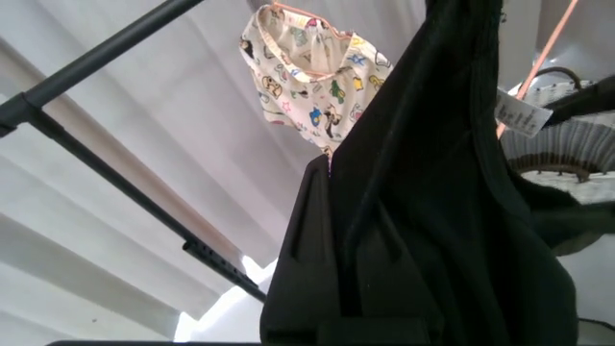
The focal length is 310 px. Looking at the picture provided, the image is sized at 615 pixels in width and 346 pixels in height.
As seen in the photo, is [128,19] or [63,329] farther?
[63,329]

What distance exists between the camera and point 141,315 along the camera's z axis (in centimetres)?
125.4

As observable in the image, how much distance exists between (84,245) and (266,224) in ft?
2.111

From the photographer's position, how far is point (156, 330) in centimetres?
132.4

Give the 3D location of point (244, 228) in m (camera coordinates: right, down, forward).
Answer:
(-0.245, 0.216, 1.301)

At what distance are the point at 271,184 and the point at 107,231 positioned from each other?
0.576 metres

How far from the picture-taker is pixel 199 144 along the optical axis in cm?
102.2

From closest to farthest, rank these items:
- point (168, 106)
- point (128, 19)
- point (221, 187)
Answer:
1. point (128, 19)
2. point (168, 106)
3. point (221, 187)

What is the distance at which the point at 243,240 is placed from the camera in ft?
4.397

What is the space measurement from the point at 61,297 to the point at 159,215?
78.3cm

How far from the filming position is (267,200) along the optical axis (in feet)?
4.153

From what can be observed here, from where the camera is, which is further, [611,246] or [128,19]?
[611,246]

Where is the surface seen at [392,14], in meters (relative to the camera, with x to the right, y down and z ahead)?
(0.297, -0.539, 1.037)

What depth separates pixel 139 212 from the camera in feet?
3.380

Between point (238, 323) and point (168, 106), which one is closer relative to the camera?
point (168, 106)

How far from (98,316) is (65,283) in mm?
210

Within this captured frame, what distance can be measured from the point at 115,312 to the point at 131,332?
0.445 feet

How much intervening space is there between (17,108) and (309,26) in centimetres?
42.4

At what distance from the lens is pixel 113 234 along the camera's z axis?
3.394ft

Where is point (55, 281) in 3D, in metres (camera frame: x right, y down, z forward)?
(-0.801, 0.338, 1.006)

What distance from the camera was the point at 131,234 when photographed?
1.063 m

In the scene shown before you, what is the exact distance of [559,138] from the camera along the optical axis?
1025 millimetres

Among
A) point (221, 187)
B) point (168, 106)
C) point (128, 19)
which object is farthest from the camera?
point (221, 187)
